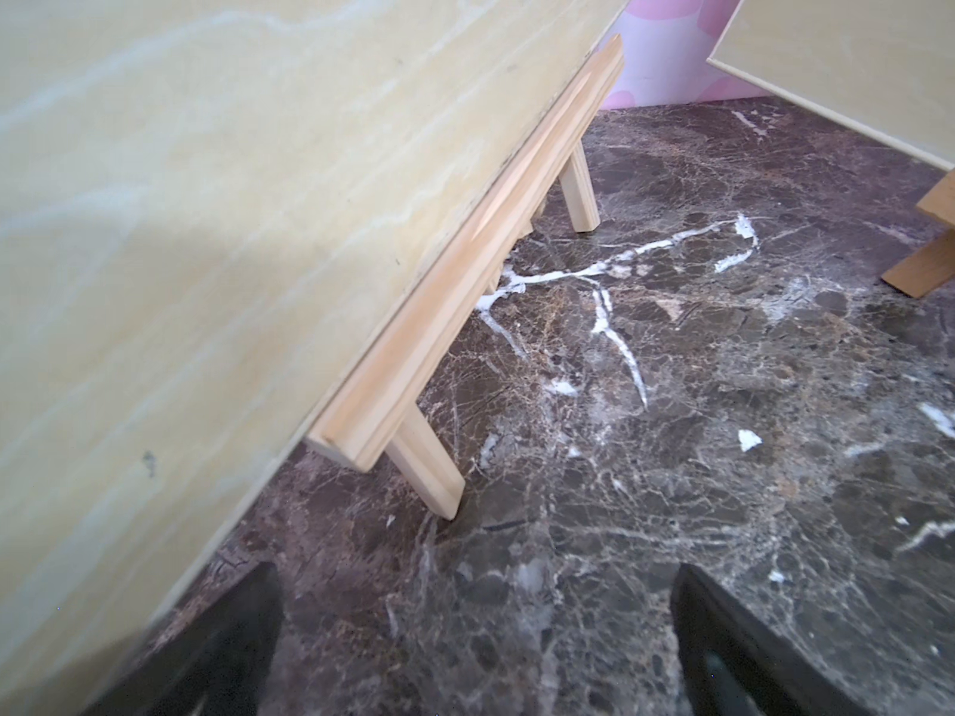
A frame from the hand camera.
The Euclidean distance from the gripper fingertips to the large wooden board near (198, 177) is 10 cm.
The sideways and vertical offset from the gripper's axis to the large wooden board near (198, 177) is 5 cm left and 8 cm up.
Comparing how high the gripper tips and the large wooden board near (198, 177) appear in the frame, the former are lower.
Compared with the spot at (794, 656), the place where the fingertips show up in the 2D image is higher.
